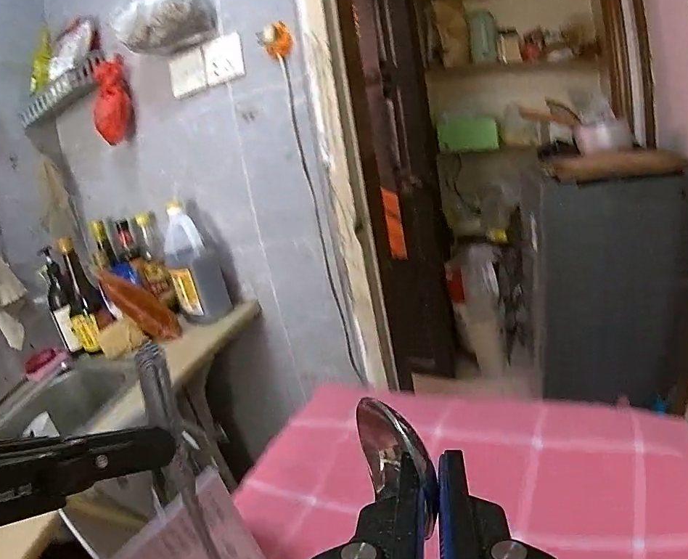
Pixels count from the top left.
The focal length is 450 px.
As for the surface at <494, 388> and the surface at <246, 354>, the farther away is the surface at <494, 388>.
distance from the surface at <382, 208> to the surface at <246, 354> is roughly 45.0 cm
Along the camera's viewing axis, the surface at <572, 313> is 107.1 cm out.
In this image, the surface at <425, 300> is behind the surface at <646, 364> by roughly 64.7 cm.
